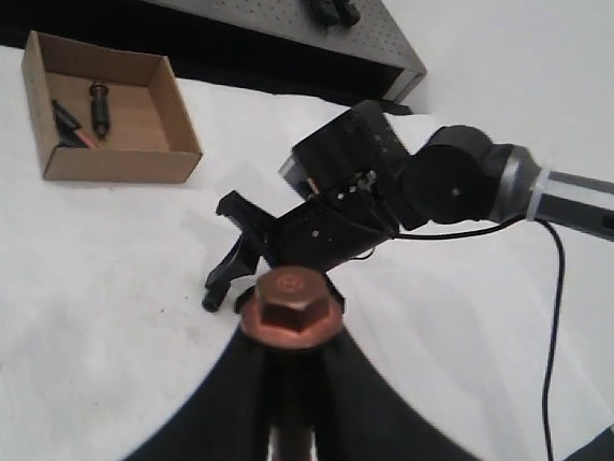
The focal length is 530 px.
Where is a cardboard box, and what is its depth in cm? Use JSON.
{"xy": [53, 68], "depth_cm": 57.8}
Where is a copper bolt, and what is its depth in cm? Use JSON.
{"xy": [291, 313], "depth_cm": 9.7}
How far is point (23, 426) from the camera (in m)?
0.376
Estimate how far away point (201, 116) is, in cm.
67.7
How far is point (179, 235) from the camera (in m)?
0.548
